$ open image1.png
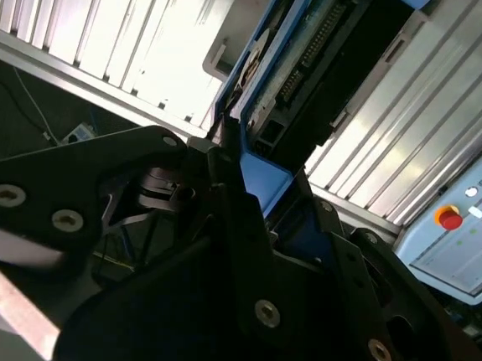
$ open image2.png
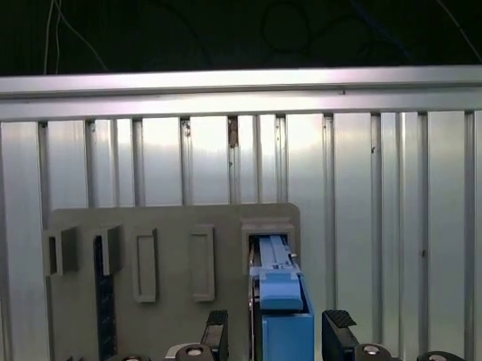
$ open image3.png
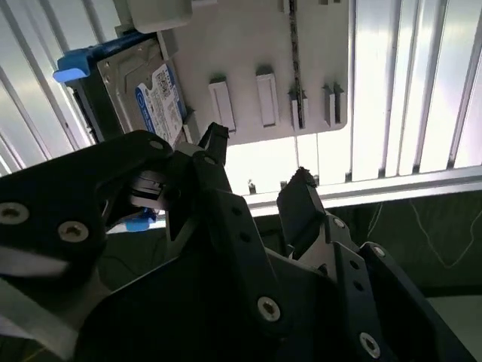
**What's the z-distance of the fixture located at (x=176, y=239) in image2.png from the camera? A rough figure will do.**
roughly 291 mm

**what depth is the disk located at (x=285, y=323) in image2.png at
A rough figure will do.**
roughly 138 mm

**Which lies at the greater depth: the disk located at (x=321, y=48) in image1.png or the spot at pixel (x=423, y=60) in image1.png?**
the spot at pixel (x=423, y=60) in image1.png

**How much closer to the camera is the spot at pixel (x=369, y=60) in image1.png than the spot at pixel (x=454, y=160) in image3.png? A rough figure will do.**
246 mm

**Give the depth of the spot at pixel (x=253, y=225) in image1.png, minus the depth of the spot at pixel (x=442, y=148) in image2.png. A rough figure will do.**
-207 mm

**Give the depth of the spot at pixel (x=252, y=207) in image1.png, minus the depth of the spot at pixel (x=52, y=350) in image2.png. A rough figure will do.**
-214 mm

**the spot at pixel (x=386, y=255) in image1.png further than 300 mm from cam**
no

